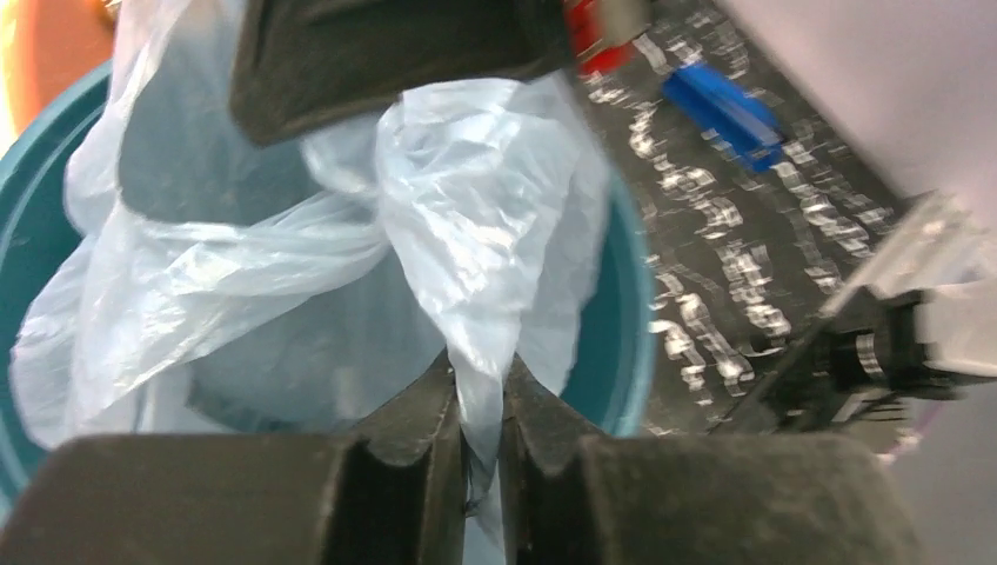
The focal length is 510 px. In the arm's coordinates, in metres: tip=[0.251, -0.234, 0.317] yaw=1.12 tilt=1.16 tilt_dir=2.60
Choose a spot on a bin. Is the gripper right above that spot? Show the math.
Bin: pixel (614, 367)
Where the gripper would land: (481, 347)
Offset right in the picture ≈ 0.066 m
Offset up in the picture ≈ 0.002 m
Picture right, in the arm's axes = (cos(yaw), sin(yaw)) = (cos(1.12), sin(1.12)) = (0.436, 0.900)
Picture up, in the arm's axes = (-sin(yaw), cos(yaw)) = (-0.900, 0.436)
Move = offset right × picture right + offset up × picture up = 0.066 × (0.436, 0.900) + 0.002 × (-0.900, 0.436) = (0.027, 0.060) m
Target = tip + move = (0.251, -0.234) + (0.027, 0.060) = (0.278, -0.174) m
Length of the move = √(0.027² + 0.060²) = 0.066 m
Lined up (within 0.02 m)? 0.066 ≥ 0.02, so no
